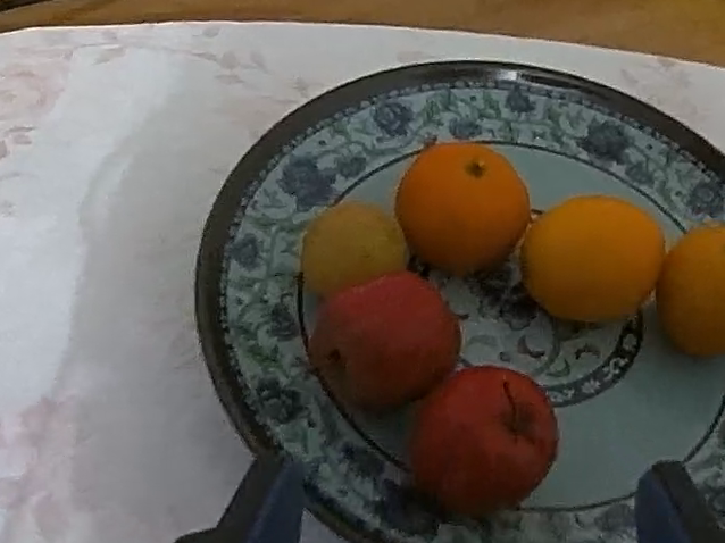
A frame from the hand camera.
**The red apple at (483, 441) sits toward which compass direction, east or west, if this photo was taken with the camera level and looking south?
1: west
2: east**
1

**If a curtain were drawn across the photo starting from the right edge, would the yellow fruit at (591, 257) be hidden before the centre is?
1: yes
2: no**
1

